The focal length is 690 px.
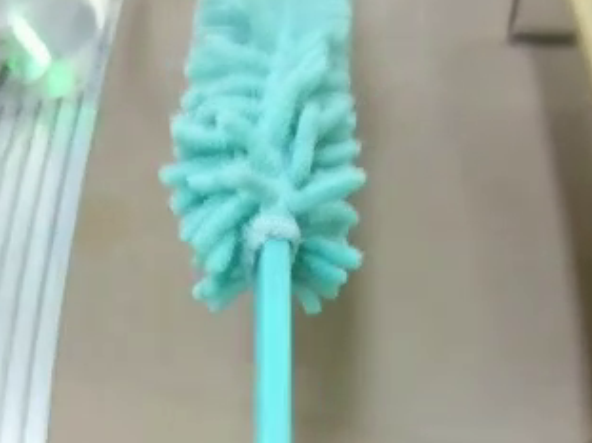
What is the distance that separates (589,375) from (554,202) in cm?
13.9

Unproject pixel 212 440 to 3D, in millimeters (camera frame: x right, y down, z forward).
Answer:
(-60, 156, 477)

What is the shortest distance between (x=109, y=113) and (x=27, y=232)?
0.546 ft

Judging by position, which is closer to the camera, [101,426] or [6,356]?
[101,426]

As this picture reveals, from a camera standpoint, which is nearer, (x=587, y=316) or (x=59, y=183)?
(x=587, y=316)

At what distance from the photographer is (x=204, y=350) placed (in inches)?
20.30

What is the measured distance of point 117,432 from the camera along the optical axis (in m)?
0.497

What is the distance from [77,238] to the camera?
0.597 metres

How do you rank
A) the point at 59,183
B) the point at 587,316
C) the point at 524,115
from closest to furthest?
the point at 587,316 → the point at 524,115 → the point at 59,183

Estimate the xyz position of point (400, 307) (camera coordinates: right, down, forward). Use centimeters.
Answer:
(7.6, 6.1, 49.7)

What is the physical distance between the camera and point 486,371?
0.459 metres

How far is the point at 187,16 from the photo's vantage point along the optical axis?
70.4cm

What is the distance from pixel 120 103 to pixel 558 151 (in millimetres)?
407

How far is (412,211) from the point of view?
21.02 inches

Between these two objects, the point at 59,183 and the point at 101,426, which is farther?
the point at 59,183

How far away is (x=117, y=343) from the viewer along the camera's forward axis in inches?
21.06

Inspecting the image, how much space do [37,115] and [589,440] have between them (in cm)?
70.1

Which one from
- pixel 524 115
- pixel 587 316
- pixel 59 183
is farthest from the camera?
pixel 59 183

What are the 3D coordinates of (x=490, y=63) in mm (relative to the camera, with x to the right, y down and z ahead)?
(170, -143, 590)

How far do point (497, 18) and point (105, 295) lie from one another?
16.96 inches

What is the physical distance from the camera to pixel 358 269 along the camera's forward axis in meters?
0.519

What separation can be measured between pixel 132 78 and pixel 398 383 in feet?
1.334

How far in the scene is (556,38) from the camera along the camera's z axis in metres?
0.590
